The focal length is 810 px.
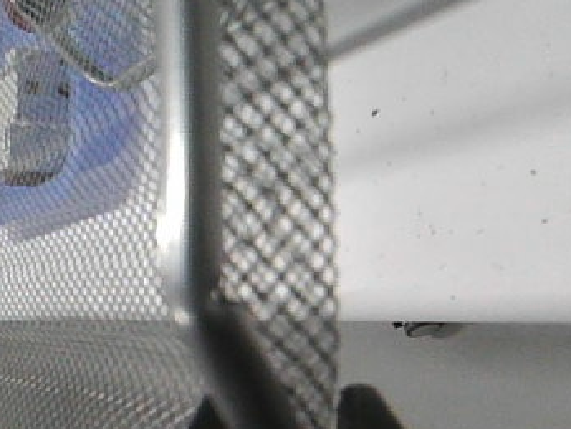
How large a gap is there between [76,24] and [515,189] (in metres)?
0.150

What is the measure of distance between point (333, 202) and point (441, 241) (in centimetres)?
5.1

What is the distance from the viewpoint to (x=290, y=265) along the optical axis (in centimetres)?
7.9

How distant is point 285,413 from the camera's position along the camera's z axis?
0.073 metres

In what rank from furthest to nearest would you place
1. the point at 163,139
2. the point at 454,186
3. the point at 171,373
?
the point at 454,186
the point at 171,373
the point at 163,139

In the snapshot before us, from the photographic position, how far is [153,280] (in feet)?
0.708

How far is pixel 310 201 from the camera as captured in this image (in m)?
0.083

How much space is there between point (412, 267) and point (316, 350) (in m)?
0.161

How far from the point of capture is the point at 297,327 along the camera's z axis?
0.257 ft

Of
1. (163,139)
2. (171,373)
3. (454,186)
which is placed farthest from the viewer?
(454,186)

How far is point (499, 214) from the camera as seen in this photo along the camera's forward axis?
8.39 inches

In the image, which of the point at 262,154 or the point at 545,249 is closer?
the point at 262,154

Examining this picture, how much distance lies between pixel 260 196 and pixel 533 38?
0.496ft

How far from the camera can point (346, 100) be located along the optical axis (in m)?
0.268

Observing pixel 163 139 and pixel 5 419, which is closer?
pixel 163 139

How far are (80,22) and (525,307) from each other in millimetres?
165

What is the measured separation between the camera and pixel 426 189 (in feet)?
0.774

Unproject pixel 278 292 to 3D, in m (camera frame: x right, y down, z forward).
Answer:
(-0.001, 0.007, 0.077)

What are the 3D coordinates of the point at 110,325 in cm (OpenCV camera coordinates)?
(-4.8, 3.0, 22.2)

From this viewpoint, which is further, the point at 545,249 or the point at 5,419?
the point at 5,419

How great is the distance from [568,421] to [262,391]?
1.101 m

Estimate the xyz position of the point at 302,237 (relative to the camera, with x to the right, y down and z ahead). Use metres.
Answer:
(0.002, 0.002, 0.081)

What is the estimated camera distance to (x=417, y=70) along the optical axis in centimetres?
24.1
